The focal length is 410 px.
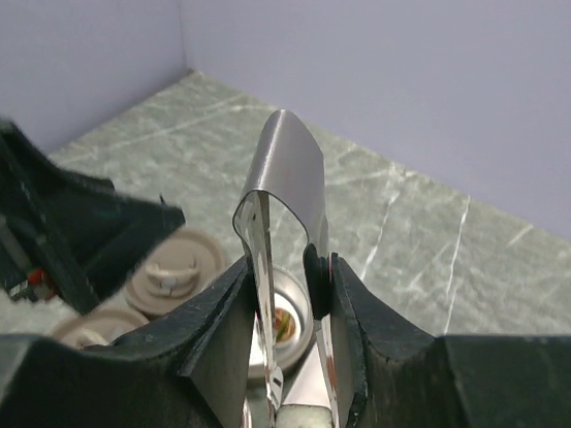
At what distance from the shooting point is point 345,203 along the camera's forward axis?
1.836 feet

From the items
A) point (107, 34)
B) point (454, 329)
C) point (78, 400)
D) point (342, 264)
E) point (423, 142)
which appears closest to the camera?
point (78, 400)

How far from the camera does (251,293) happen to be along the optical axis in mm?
121

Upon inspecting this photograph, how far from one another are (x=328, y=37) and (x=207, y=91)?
24.9 centimetres

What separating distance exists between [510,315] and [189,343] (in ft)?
1.577

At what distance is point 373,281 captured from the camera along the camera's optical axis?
1.569 ft

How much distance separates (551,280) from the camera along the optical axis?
488 mm

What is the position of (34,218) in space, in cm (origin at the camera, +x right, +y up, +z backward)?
(-11.4, -0.2, -18.9)

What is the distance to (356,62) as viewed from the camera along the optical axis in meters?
0.578

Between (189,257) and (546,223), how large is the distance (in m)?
0.477

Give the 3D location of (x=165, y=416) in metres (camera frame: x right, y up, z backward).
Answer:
(-0.017, -0.029, -0.058)

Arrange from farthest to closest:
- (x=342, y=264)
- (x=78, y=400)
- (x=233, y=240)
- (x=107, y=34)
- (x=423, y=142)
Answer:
1. (x=107, y=34)
2. (x=423, y=142)
3. (x=233, y=240)
4. (x=342, y=264)
5. (x=78, y=400)

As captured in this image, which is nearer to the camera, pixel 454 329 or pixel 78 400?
pixel 78 400

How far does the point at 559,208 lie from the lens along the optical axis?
521mm

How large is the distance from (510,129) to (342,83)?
0.808ft

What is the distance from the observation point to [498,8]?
43.4 centimetres

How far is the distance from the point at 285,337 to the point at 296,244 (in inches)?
5.53

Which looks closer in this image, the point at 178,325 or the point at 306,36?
the point at 178,325

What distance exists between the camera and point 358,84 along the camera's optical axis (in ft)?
1.953

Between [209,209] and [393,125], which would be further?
[393,125]

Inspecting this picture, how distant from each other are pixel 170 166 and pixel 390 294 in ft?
1.162

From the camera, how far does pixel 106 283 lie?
0.731ft

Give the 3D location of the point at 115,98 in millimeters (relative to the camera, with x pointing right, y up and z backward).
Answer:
(-282, 192, -685)
